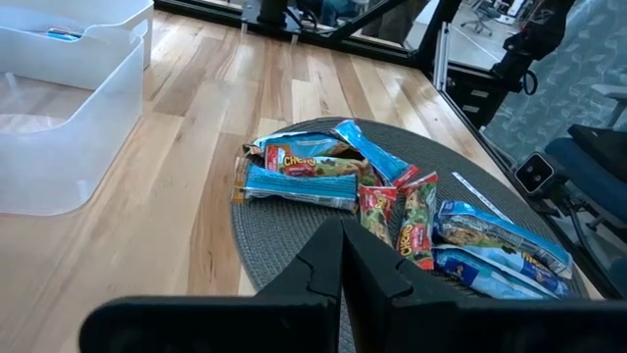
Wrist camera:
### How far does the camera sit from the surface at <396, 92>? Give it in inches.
23.9 inches.

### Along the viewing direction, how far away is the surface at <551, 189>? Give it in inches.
15.8 inches.

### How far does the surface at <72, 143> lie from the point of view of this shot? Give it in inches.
8.6 inches.

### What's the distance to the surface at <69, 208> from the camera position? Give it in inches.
9.6 inches.

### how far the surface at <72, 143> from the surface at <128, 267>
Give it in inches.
3.7 inches.

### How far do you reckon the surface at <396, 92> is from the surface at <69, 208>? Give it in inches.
21.1 inches.

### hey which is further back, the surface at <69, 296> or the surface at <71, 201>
The surface at <71, 201>.

